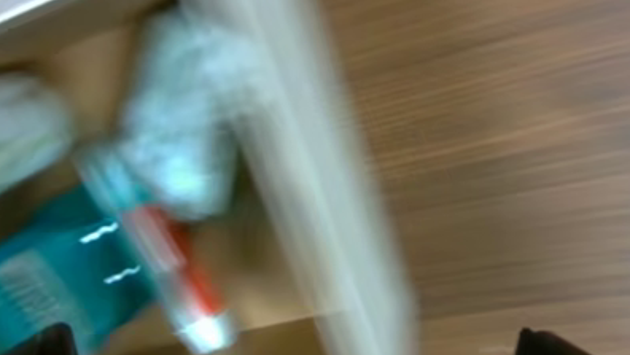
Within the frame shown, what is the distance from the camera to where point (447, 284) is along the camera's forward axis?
0.27 meters

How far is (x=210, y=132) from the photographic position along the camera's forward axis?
22.6 cm

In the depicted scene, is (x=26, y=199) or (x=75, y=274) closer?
(x=75, y=274)

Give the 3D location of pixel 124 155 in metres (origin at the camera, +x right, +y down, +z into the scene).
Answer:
(-0.091, -0.011, 0.246)

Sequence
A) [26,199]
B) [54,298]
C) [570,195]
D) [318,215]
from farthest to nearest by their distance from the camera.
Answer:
[26,199], [570,195], [54,298], [318,215]

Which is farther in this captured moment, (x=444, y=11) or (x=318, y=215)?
(x=444, y=11)

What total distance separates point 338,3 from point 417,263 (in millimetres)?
134

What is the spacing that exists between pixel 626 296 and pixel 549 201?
0.06 metres

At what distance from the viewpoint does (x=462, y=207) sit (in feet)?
0.83

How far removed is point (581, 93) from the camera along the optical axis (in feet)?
0.73

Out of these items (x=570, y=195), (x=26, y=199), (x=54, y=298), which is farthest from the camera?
(x=26, y=199)

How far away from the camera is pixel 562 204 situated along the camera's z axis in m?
0.24

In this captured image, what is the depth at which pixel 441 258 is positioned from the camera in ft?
0.86

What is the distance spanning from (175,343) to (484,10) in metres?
0.25

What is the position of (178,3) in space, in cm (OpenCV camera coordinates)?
(-6.0, -7.7, 22.5)

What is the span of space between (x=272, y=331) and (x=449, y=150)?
0.14m

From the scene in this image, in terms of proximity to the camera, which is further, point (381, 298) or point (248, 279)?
point (248, 279)

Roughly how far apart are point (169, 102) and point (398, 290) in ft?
0.49

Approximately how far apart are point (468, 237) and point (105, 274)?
176mm

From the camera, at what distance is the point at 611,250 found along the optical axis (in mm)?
246

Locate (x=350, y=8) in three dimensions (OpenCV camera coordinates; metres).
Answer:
(0.016, -0.075, 0.229)

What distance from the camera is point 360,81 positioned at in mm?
239

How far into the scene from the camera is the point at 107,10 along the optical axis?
19.7 centimetres
